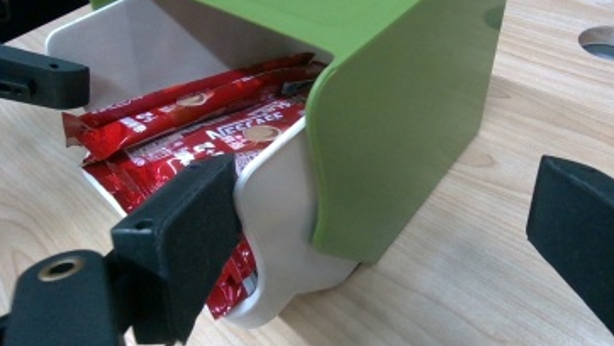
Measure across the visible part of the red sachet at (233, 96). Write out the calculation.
Actual size ≈ 12.4 cm
Edges: (87, 147), (321, 66)
Size in pixels = √((321 − 87)² + (147 − 66)²) = 248 px
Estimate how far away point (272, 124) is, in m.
0.179
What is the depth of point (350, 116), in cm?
11.3
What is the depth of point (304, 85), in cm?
20.8
